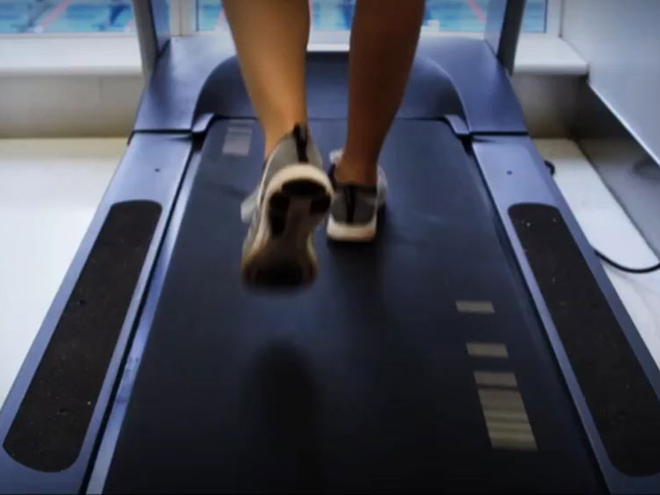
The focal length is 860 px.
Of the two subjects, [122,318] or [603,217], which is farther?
[603,217]

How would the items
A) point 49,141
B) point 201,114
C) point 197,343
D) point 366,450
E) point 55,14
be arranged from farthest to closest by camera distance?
point 55,14 > point 49,141 > point 201,114 > point 197,343 > point 366,450

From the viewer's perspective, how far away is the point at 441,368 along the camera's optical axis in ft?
3.86

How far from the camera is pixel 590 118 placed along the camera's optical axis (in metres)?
2.20

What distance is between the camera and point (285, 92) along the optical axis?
112 cm

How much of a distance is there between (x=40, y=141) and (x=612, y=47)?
4.86 feet

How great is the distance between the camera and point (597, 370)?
1200 millimetres

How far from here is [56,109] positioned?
7.51 ft

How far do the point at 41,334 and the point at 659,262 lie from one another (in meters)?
1.19

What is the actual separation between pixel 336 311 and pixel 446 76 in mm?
947

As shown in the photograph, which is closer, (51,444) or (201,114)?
(51,444)

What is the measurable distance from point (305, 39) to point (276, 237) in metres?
0.31

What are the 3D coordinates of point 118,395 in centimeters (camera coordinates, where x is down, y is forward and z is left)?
(20, 113, 28)

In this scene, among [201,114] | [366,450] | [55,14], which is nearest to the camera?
[366,450]

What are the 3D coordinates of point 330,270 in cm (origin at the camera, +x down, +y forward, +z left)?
(4, 137, 0)

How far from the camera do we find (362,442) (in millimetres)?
1043

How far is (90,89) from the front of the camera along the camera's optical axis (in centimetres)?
227

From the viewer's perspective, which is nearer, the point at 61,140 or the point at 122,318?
the point at 122,318

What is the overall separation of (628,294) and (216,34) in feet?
4.18

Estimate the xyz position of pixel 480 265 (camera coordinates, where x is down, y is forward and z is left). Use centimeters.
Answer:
(3, 141, -25)

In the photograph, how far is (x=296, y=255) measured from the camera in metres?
1.06

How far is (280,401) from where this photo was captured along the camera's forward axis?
111 cm

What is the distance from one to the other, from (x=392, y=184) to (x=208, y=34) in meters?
0.95
